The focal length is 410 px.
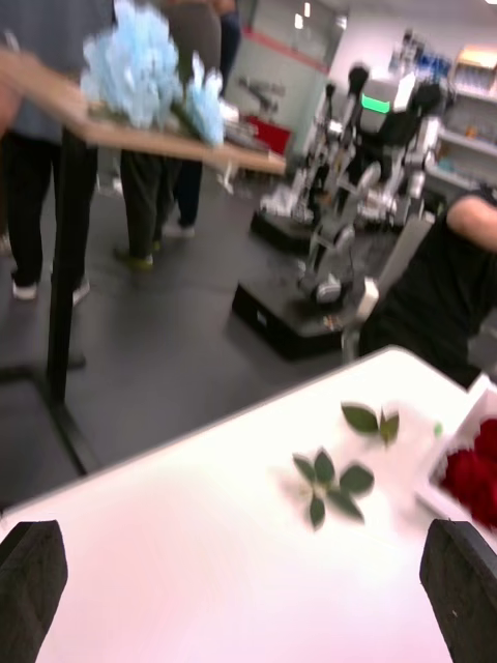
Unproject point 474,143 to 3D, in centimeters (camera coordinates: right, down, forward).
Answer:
(276.6, -228.5, 486.5)

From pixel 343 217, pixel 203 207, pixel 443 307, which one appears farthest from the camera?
pixel 203 207

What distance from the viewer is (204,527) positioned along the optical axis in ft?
1.51

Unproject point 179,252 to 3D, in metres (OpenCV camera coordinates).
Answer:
(-0.502, -0.602, 3.069)

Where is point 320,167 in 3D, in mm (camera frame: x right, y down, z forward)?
(413, -917, 2251)

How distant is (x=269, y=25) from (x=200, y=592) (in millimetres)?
6259

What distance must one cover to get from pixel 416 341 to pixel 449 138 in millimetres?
4941

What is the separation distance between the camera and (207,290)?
267.3 cm

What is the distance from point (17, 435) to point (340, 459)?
47.46 inches

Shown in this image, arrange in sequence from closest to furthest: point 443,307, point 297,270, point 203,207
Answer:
point 443,307, point 297,270, point 203,207

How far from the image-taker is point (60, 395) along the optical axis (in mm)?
1501

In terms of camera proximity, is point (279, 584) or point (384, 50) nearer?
point (279, 584)

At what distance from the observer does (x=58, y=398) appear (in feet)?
4.93

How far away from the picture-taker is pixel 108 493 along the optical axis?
460 millimetres

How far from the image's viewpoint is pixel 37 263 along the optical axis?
194.8cm

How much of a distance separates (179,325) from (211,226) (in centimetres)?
183.9

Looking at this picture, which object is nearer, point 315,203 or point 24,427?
point 24,427

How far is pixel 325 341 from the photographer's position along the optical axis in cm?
229.3

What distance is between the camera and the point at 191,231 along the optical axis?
338.2 centimetres

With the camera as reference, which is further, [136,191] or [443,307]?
[136,191]

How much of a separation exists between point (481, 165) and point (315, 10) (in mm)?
2900

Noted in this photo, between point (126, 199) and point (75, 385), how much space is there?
3.926ft

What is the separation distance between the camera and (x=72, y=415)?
1.51m
